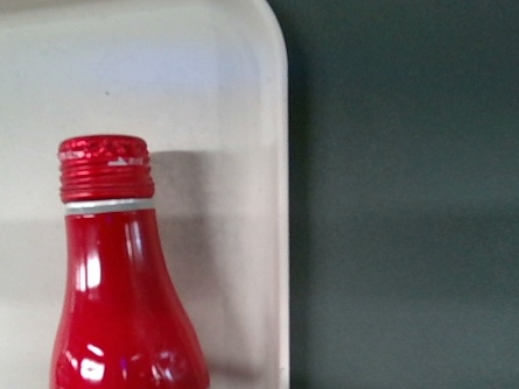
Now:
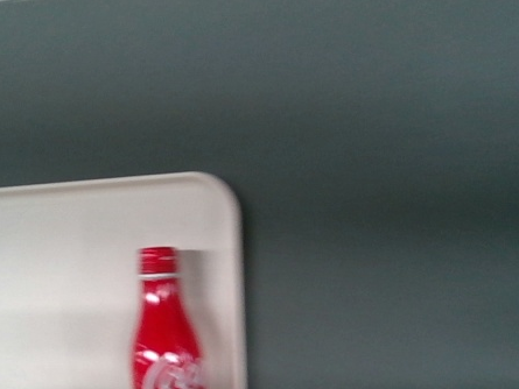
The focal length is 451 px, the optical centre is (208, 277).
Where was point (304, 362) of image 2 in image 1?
[416, 388]
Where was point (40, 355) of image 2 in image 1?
out of view
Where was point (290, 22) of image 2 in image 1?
out of view
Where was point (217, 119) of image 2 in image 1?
out of view
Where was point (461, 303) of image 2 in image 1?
out of view
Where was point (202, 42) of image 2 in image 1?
out of view
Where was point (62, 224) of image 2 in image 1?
out of view
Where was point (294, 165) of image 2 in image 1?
out of view
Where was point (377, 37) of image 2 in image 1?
out of view
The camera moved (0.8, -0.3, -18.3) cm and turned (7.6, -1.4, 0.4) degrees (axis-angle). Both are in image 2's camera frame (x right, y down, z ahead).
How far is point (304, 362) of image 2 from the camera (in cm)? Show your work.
Same point in image 1: (416, 388)
Lens distortion: small
Corrected for the turn = (416, 388) rotated by (-7.6, 1.4, -0.4) degrees = (440, 454)
Disparity in x = 440 - 304 = 136 px
Pixels from centre = 440 - 208 = 232 px
Depth = (focal length × move right - pixels from centre × move ahead) / disparity = (451 × 0.8 - 232 × (-18.3)) / 136 = (360.8 - (-4245.6)) / 136 = 4606.4 / 136 = 33.9 cm
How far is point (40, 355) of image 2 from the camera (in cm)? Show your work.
Same point in image 1: out of view, so can't triangulate
Estimated depth ≈ 38.0 cm
